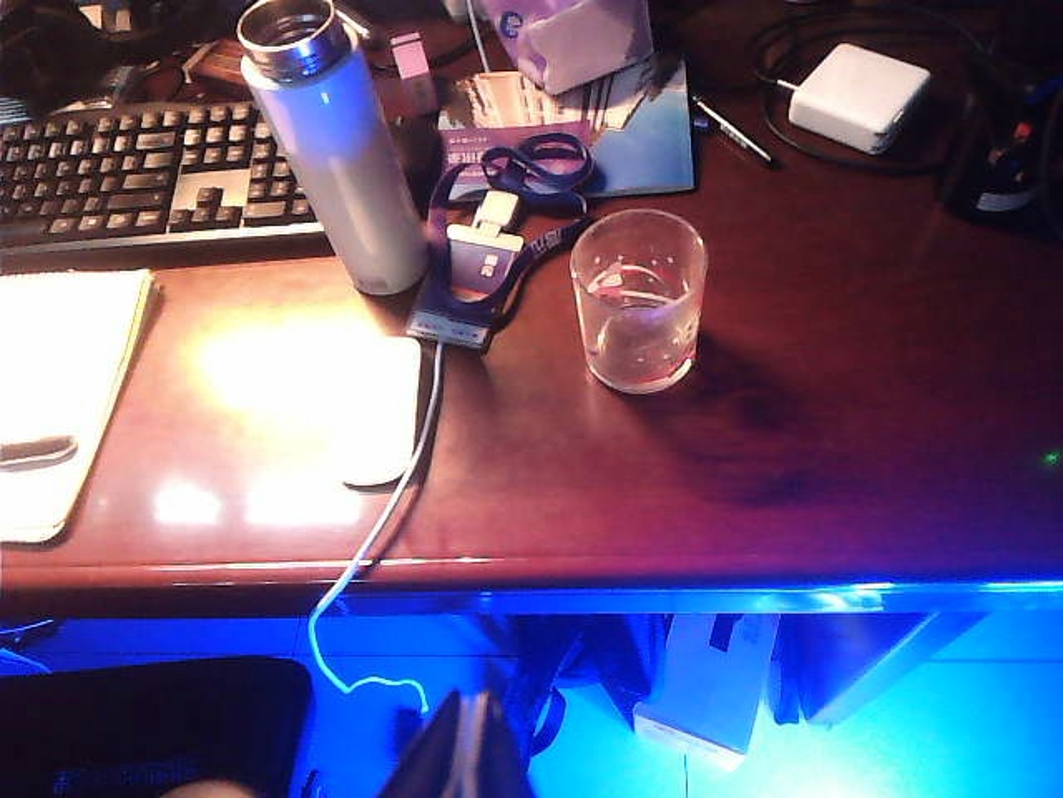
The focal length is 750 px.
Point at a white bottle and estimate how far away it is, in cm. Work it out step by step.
Position in the image: (336, 158)
Edges: (287, 159), (389, 129)
Size in pixels = sqrt((389 - 287)^2 + (159 - 129)^2) = 106 px
Physical size ≈ 6.5 cm
Distance from the camera = focal length * physical size / size in pixels = 750 * 6.5 / 106 = 46.0 cm
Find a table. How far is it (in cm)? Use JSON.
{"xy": [798, 451], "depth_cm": 46.2}
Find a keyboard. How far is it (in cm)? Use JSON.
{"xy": [142, 172], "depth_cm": 62.0}
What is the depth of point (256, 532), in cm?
47.5
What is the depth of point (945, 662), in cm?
126.2
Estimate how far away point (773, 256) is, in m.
0.54
